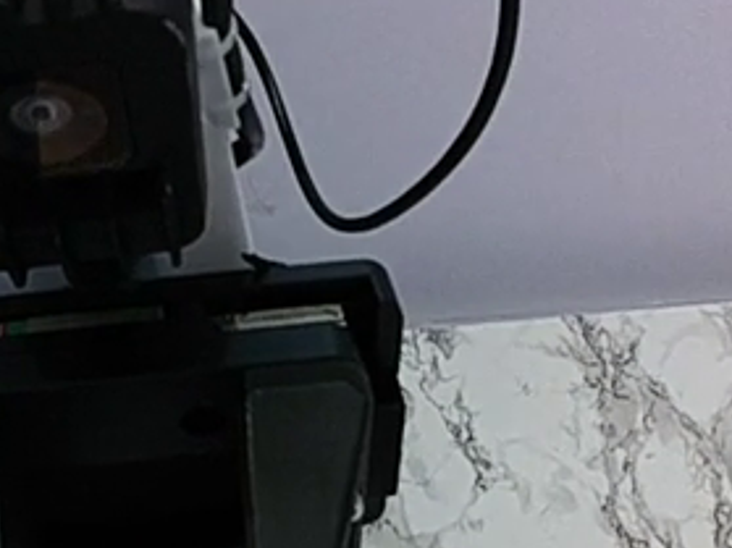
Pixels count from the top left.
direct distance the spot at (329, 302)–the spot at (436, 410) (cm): 48.8
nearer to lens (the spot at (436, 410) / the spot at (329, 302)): spot at (329, 302)
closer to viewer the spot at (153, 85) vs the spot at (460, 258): spot at (153, 85)
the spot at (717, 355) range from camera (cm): 68.3
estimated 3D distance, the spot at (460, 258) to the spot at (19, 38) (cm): 69.7
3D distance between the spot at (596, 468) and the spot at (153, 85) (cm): 54.0
